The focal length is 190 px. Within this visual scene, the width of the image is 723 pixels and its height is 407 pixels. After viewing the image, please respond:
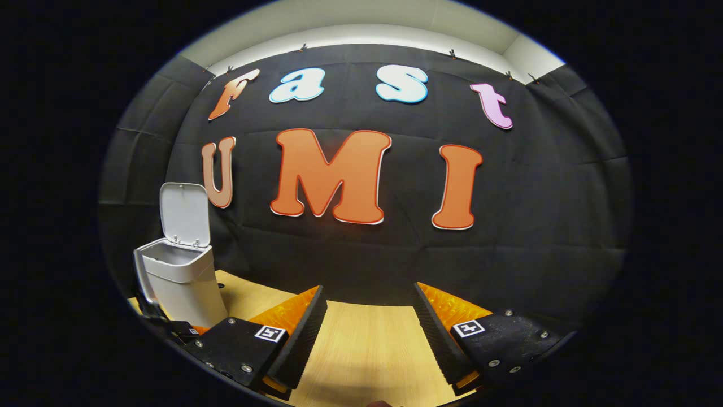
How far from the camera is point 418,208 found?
21.75 inches

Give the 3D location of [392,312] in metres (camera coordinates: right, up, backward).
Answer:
(0.117, -0.468, -0.599)

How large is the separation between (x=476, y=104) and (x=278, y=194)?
0.855 metres

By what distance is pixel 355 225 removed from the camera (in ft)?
1.847

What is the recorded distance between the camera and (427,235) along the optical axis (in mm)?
566

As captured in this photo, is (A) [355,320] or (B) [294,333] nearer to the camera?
(B) [294,333]

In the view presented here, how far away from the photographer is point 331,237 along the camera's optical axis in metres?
0.574

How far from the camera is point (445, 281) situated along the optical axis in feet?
1.968

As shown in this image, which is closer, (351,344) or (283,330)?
(283,330)

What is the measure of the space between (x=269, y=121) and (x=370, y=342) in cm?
93.7

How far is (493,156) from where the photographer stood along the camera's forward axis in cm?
52.4

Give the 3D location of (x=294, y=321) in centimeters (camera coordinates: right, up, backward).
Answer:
(-4.2, -7.9, -8.4)

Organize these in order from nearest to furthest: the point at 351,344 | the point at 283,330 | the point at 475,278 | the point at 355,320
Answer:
the point at 283,330 < the point at 351,344 < the point at 355,320 < the point at 475,278

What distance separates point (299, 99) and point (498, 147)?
79.8cm

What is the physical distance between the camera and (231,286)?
555mm

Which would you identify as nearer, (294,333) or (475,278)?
(294,333)

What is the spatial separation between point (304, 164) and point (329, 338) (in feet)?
2.081

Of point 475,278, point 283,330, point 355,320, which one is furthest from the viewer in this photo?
point 475,278

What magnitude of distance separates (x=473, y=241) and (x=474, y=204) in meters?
0.153

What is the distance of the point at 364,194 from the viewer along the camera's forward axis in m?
0.542

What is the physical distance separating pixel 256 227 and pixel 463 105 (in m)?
0.941

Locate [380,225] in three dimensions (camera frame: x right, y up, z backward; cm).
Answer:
(5.6, -6.1, -56.2)

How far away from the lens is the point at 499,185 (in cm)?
53.6
